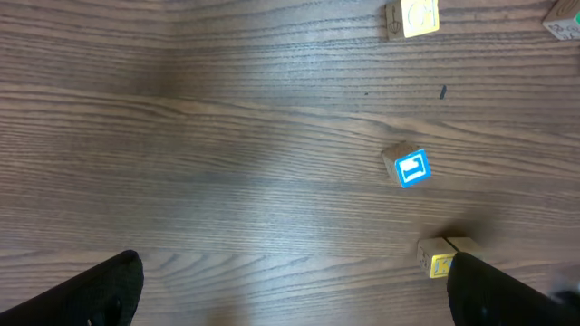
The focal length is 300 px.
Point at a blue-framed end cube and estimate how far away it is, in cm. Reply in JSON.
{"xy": [411, 164], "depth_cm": 27.4}
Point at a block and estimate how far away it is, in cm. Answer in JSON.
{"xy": [411, 14], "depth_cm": 23.2}
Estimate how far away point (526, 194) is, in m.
0.338
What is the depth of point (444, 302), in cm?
37.8
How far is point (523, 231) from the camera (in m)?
0.356
